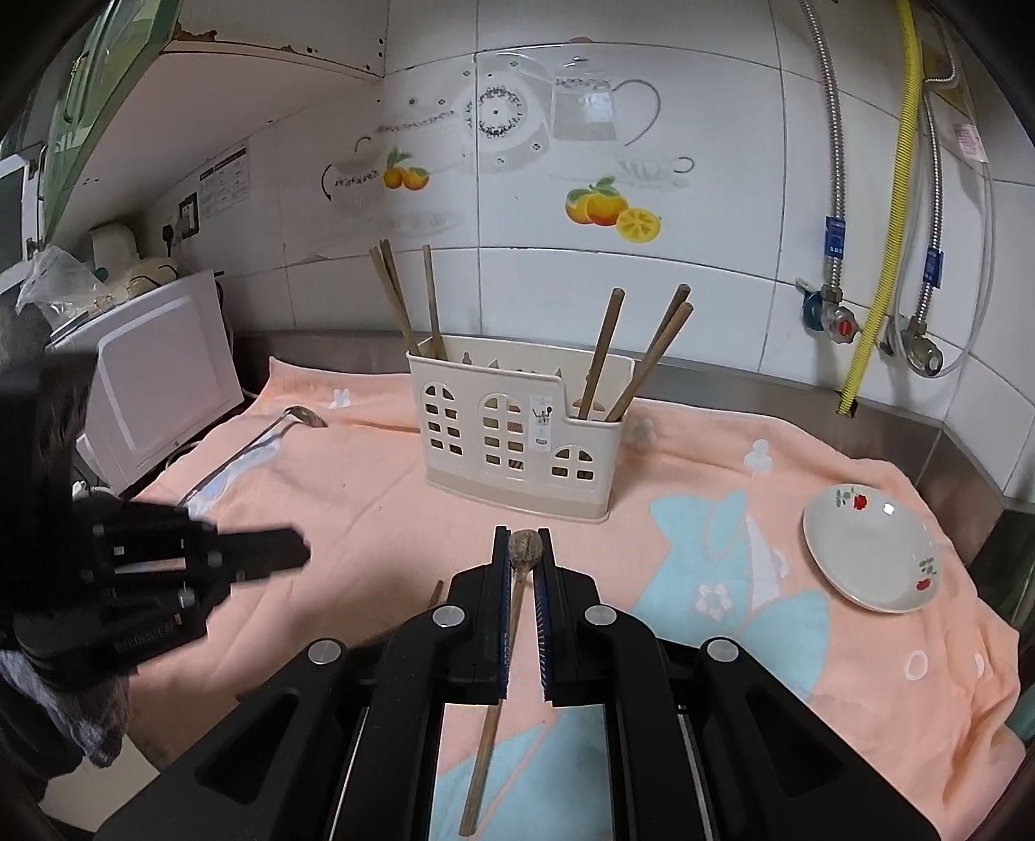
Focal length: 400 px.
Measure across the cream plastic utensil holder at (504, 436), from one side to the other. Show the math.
Physical size ≈ 15.4 cm
Edges: (501, 505), (523, 343)
Size in the image = √((523 − 501)² + (505 − 343)²) = 163 px
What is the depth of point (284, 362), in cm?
54.8
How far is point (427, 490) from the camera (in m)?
0.403
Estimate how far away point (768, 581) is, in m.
0.286
